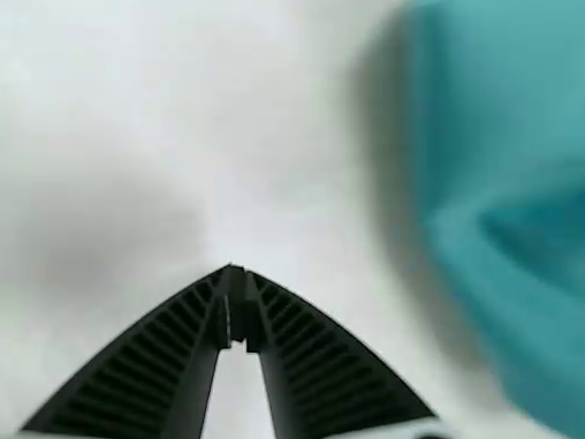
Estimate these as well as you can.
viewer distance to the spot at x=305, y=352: 9.9 centimetres
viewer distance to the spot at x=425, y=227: 13.4 centimetres
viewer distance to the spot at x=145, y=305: 14.2 centimetres
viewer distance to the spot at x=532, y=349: 14.9 centimetres
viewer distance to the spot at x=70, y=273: 13.4 centimetres
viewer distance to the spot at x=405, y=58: 11.8 centimetres
